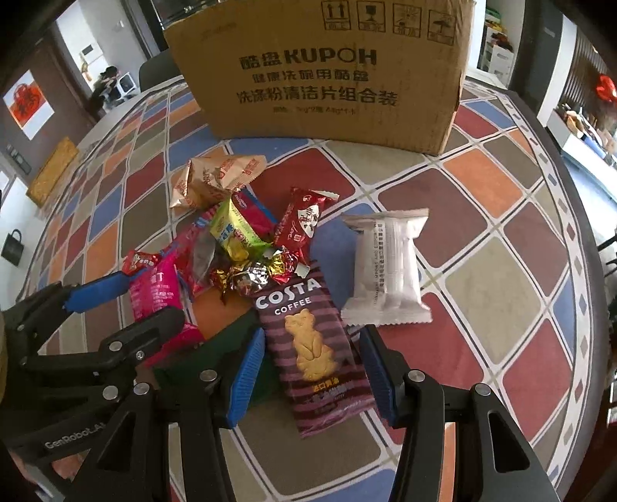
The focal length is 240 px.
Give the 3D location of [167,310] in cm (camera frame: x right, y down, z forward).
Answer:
(-7.7, 2.4, 10.8)

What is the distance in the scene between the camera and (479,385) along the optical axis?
6.3 cm

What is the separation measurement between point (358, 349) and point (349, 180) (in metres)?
0.122

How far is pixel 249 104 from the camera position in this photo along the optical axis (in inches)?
6.64

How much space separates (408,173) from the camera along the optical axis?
0.553 feet

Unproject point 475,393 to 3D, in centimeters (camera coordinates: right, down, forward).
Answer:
(5.8, 4.5, 6.0)

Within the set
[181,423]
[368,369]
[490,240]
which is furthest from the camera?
[490,240]

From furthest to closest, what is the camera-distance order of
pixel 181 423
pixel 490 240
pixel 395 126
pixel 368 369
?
pixel 395 126 > pixel 490 240 > pixel 368 369 > pixel 181 423

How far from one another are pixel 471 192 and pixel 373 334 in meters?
0.146

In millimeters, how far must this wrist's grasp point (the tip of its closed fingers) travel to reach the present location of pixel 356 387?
41

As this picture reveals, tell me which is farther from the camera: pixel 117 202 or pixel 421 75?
pixel 117 202

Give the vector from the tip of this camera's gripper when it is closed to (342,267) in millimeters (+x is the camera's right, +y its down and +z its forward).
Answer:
(17, -36, 15)

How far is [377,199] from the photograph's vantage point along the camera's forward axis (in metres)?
0.162

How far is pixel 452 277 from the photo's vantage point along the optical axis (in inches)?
5.18

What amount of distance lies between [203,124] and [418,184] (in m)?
0.274

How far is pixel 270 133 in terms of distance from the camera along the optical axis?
20.2 cm

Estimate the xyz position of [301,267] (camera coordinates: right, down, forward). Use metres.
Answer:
(-0.006, 0.001, 0.138)

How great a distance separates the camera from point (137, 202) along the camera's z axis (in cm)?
20.9

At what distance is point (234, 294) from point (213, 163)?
3.60 inches

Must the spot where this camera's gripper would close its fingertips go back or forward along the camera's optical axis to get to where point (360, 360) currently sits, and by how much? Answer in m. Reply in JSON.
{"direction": "back", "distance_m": 0.020}

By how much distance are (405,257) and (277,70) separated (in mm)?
161

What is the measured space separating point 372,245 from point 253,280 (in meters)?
0.066

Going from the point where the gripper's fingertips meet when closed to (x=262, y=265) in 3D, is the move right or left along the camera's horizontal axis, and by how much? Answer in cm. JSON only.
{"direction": "left", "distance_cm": 2.9}

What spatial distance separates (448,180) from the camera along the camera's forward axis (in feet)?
0.530

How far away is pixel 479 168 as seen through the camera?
0.164 meters

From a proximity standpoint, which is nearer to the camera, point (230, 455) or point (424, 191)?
point (230, 455)

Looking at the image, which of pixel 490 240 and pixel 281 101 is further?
pixel 281 101
